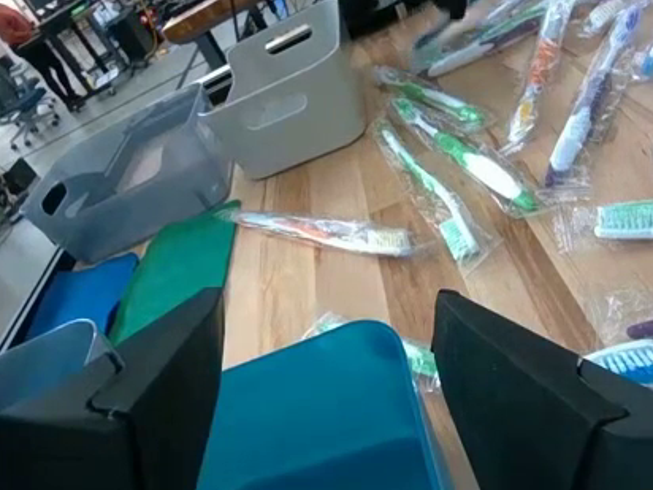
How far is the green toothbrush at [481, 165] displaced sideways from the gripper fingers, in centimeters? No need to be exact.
right: 12 cm
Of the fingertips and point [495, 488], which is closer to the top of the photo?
the fingertips
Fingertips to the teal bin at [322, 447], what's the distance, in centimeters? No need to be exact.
approx. 15 cm
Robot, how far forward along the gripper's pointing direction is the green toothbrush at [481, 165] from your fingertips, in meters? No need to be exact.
approx. 0.24 m
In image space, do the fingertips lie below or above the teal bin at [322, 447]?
above
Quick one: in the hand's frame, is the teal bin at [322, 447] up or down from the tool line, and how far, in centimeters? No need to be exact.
down: 12 cm
